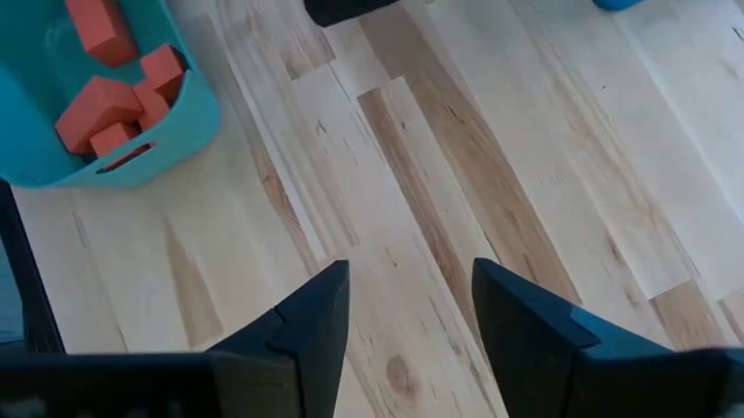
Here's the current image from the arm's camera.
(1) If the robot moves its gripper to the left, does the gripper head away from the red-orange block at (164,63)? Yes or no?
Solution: no
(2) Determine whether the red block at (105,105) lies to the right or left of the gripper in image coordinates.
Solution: left
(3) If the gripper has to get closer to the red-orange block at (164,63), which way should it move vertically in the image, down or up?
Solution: up
